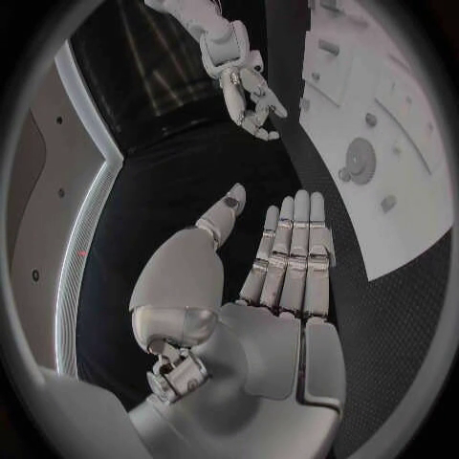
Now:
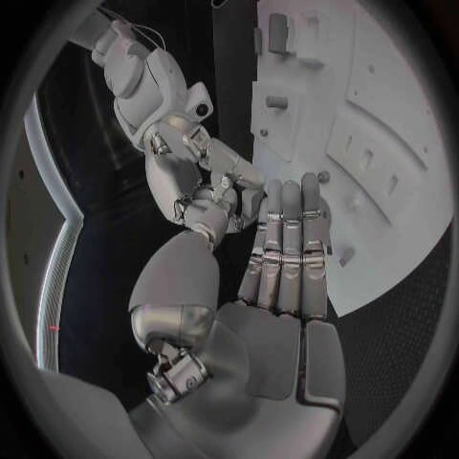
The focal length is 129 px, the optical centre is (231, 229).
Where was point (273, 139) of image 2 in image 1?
[324, 83]
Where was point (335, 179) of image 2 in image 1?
[381, 122]
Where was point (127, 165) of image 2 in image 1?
[167, 114]
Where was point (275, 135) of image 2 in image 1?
[326, 79]
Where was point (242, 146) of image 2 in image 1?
[291, 95]
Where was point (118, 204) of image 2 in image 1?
[156, 148]
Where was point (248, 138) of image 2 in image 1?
[297, 86]
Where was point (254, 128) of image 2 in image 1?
[305, 74]
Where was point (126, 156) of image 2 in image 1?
[166, 105]
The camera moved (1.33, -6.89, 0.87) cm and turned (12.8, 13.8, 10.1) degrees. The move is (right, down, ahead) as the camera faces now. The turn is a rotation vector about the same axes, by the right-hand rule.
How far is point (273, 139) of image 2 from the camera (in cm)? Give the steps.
Match in image 1: (324, 83)
Lens distortion: too large to triangulate
Depth by eye ≈ 22.4 cm
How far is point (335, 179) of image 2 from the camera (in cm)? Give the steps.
Match in image 1: (381, 122)
Lens distortion: too large to triangulate
Depth by eye ≈ 14.0 cm
